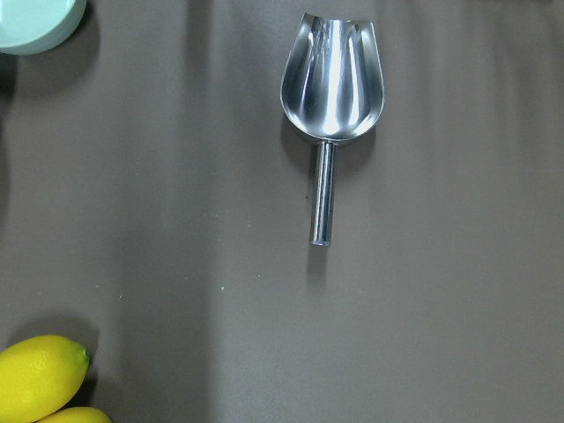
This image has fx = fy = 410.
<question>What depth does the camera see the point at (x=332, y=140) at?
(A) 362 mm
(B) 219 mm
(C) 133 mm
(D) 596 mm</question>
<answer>(A)</answer>
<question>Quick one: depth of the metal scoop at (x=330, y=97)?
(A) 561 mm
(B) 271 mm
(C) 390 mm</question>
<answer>(C)</answer>
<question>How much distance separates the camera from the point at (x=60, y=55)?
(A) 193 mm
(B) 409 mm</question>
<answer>(B)</answer>
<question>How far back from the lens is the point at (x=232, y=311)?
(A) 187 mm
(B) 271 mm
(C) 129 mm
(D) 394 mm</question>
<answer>(D)</answer>
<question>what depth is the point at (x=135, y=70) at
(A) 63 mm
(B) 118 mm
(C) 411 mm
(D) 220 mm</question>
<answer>(C)</answer>
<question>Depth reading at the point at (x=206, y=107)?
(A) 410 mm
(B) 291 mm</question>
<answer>(A)</answer>
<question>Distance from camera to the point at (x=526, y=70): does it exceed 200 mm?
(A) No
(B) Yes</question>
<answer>(B)</answer>
